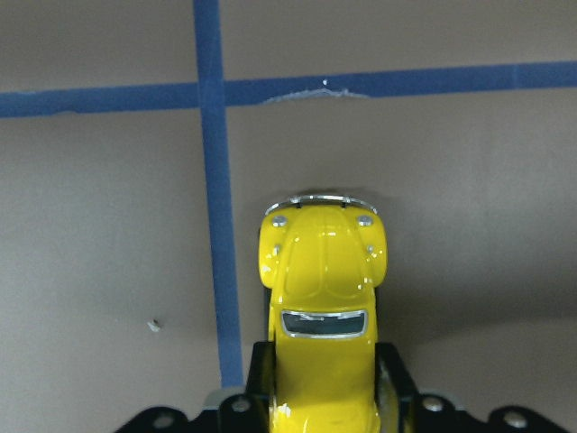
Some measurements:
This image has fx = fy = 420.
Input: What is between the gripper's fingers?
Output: A yellow toy car is between the gripper's fingers.
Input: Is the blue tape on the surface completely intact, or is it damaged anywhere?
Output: It's damaged, with a frayed or torn spot along the lower edge of the horizontal strip.
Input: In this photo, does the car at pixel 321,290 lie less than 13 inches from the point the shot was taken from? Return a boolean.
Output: true
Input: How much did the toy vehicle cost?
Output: I can't tell its price from the photo.
